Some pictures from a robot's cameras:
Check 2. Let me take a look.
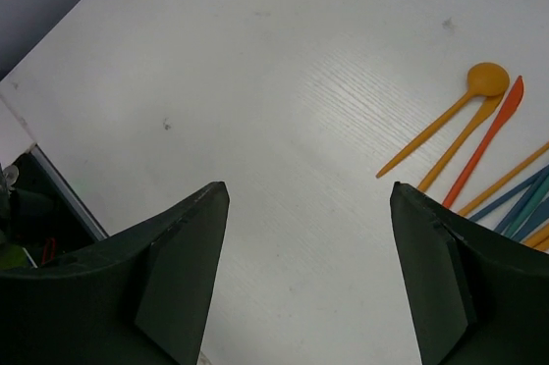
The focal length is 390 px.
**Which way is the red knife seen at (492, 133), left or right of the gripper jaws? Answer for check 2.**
right

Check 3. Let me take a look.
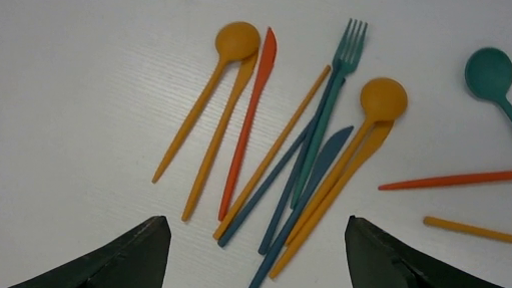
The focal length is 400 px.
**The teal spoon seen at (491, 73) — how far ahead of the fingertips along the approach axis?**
201 mm

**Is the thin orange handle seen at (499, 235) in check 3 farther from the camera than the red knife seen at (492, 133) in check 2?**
no

